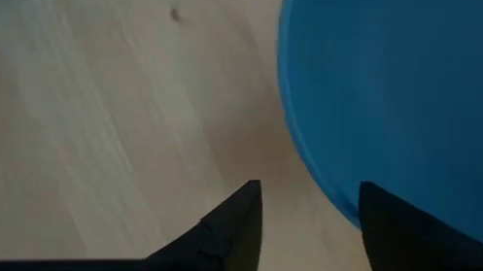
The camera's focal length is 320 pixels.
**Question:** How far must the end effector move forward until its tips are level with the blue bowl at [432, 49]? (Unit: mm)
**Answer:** The blue bowl at [432, 49]: 54 mm.

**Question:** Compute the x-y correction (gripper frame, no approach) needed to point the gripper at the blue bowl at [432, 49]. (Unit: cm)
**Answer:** Move 6.1 cm to the right and 4.3 cm up.

